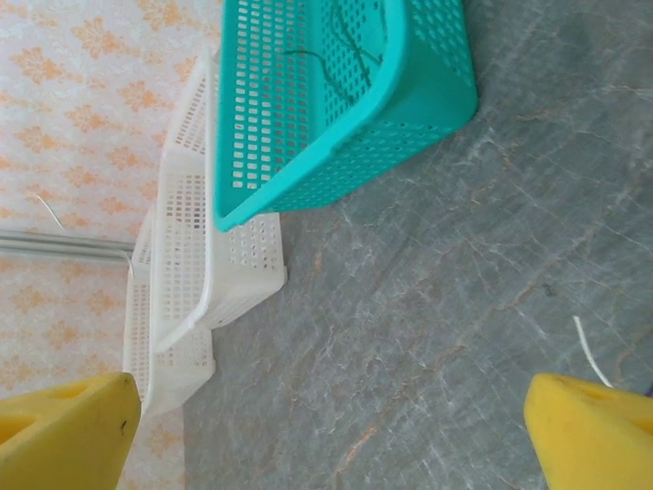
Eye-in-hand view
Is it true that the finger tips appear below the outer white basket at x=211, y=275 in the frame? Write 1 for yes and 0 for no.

1

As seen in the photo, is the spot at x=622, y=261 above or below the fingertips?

above

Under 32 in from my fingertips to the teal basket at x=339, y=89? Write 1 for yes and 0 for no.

1

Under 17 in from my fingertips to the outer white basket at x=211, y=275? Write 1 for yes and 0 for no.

1

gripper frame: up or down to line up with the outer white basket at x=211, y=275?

down

